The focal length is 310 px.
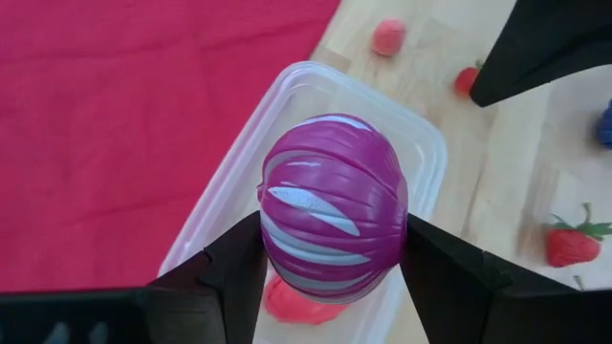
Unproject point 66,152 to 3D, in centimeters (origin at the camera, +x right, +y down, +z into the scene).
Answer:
(-16.3, -1.5, 20.6)

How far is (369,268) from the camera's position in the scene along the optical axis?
0.261 feet

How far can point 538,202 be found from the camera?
0.877 feet

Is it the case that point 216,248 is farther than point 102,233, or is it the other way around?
point 102,233

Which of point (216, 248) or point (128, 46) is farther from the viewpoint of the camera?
point (128, 46)

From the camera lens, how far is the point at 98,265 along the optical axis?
0.19m

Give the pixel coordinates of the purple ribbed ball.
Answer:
[333, 207]

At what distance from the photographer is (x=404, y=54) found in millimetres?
282

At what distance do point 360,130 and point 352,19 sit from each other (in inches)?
9.34

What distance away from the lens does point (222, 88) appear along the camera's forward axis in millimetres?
238

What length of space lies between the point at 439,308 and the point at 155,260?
0.18 m

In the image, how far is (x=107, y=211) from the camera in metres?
0.20

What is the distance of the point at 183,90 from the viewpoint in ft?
0.76

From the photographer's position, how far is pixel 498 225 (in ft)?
0.83

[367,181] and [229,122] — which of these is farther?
[229,122]

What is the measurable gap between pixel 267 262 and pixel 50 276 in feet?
0.57

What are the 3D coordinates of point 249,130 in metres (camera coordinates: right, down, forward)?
(-0.045, -0.033, 0.233)

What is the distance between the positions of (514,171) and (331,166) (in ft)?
0.86
